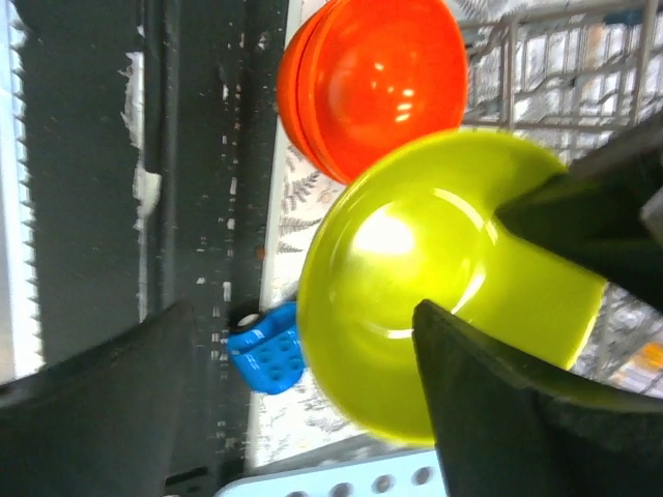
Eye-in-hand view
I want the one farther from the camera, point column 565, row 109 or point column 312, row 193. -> point column 565, row 109
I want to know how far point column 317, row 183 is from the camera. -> I'd say 13.1 inches.
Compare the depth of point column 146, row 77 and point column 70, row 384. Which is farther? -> Point column 146, row 77, it's more distant.
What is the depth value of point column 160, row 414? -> I'd say 4.4 inches.
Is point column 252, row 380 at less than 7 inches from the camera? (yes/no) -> No.
